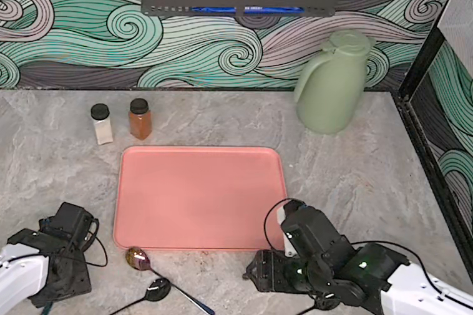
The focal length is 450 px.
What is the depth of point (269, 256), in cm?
73.8
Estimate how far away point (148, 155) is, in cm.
110.2
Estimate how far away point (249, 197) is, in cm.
101.7
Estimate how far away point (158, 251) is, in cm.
93.7
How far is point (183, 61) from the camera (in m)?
1.21
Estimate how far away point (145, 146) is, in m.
1.11
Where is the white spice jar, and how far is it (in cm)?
(100, 111), 105.9 cm
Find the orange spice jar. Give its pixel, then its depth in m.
(140, 116), 1.077 m
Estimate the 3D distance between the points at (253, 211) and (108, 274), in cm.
33.8
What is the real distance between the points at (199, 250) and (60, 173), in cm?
37.9
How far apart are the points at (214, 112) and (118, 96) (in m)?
0.27
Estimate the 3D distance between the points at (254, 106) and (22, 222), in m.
0.64
